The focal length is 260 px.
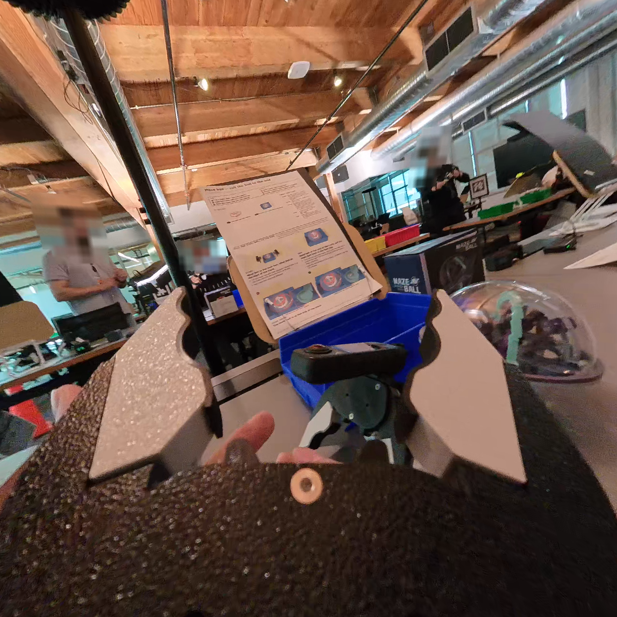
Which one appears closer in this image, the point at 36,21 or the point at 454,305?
the point at 454,305

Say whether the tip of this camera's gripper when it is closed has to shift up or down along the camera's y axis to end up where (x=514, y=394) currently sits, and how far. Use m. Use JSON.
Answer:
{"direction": "down", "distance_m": 0.039}

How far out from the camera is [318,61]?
324.6cm

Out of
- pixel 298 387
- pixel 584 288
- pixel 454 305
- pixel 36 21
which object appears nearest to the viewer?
pixel 454 305

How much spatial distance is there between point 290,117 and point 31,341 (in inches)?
185.06

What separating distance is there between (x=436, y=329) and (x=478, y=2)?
15.073 feet

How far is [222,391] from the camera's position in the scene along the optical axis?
0.605 metres

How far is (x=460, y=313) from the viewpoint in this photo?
107mm

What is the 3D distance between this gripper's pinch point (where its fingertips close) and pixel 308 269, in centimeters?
46.5

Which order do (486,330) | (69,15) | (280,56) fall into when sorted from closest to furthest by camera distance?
(486,330), (69,15), (280,56)

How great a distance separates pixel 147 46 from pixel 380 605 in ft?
13.040

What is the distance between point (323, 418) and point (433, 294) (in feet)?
0.746

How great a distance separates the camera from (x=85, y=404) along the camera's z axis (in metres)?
0.069

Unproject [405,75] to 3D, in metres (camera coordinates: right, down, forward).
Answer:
(1.643, -3.973, 4.405)

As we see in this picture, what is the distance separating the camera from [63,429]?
0.063m

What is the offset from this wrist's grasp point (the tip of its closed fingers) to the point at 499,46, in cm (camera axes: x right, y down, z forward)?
(324.9, -444.4, 425.6)

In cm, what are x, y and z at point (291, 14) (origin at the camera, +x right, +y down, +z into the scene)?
(-18.6, -330.4, 291.4)

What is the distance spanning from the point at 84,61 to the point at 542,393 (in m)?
1.268

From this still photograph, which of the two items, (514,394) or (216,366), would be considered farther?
(216,366)

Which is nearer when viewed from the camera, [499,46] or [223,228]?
[223,228]

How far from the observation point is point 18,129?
122.57 inches

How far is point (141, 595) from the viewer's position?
0.125 ft

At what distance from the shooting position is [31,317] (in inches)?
55.50

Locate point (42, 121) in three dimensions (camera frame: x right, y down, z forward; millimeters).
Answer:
(-2484, -1750, 2421)

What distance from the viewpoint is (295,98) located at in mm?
4399

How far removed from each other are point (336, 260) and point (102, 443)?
605 mm

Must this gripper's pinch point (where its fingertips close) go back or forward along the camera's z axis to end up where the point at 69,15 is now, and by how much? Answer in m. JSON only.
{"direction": "forward", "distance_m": 0.543}
